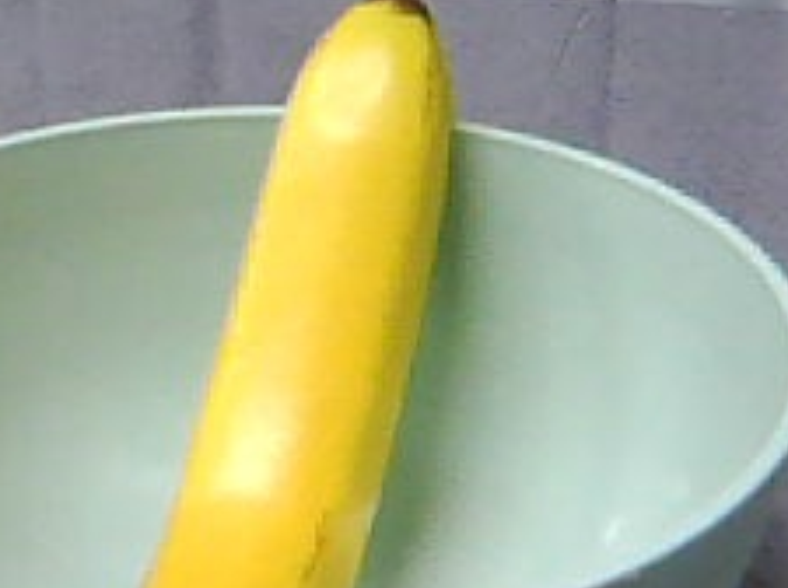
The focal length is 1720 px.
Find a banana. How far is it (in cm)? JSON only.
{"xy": [267, 533], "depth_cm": 32.2}
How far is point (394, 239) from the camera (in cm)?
35.3
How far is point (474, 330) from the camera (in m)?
0.393
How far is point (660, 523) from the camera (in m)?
0.346
